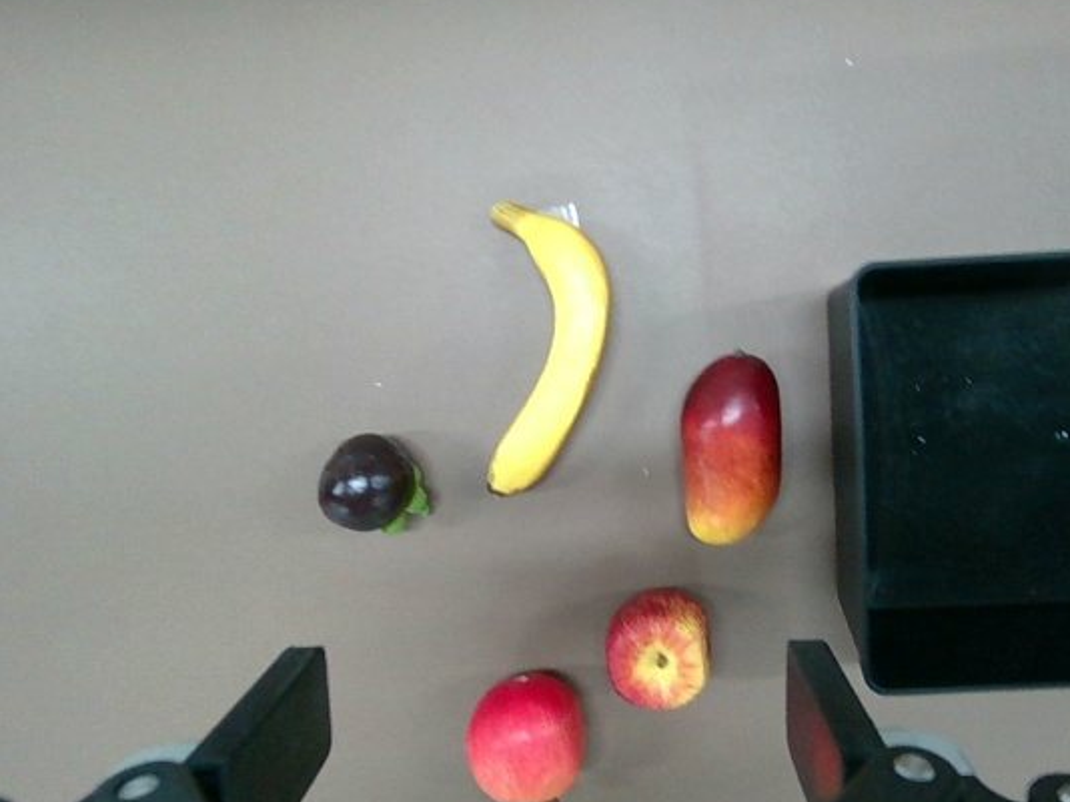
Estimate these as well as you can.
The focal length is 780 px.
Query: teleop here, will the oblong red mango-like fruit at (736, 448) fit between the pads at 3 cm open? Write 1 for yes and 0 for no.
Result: 0
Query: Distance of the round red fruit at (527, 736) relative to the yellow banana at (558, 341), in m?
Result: 0.247 m
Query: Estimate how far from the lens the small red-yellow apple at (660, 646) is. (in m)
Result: The small red-yellow apple at (660, 646) sits about 0.473 m away.
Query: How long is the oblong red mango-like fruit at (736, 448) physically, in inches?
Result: around 4.5 in
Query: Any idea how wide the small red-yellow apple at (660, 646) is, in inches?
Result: Maybe 2.5 in.
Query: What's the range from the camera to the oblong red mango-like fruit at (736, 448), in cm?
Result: About 46.8 cm.
